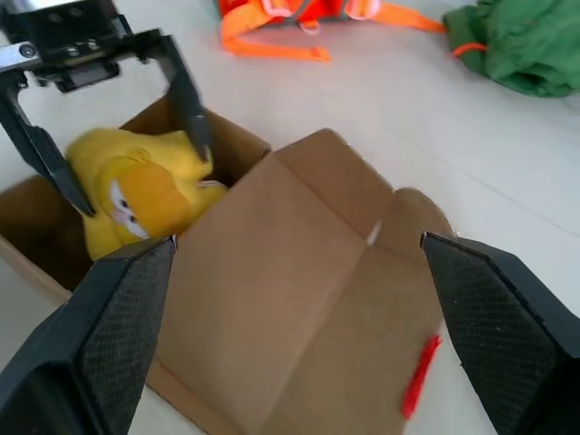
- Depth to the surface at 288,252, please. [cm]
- 21.0 cm or so.
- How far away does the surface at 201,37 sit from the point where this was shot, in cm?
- It's 40.6 cm away.
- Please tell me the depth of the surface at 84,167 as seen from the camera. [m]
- Close to 0.186 m.
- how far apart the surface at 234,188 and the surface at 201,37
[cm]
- 28.5 cm or so.
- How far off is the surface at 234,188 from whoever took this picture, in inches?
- 7.9 in.
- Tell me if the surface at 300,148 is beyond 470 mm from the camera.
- nope
